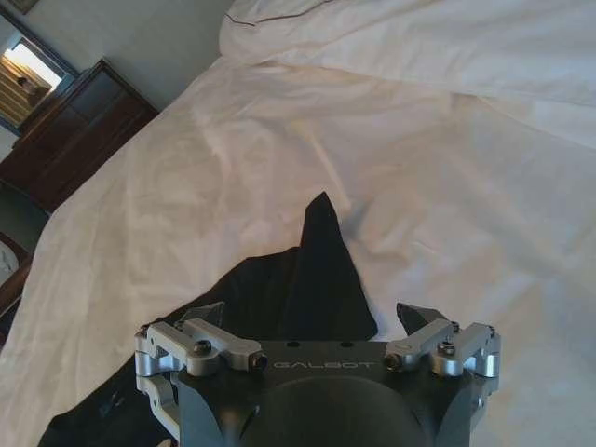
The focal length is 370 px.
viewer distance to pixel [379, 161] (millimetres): 455
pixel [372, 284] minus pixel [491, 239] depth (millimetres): 48
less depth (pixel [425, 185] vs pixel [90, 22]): pixel [425, 185]
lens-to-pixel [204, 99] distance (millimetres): 1125
